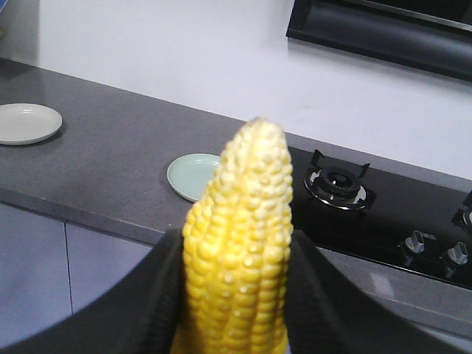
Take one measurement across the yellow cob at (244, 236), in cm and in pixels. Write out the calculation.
Real size ≈ 3.3 cm
Endpoints: (184, 234), (290, 239)
Size in the image = √((290 − 184)² + (239 − 234)²) = 106 px
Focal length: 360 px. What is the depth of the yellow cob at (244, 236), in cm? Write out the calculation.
Distance = focal length × real size / size in the image = 360 × 3.3 / 106 = 11.2 cm
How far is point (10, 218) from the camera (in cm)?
80.9
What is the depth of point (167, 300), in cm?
9.3
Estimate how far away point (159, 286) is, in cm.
8.5
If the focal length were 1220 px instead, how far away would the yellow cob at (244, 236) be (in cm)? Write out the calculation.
Distance = focal length × real size / size in the image = 1220 × 3.3 / 106 = 38.0 cm
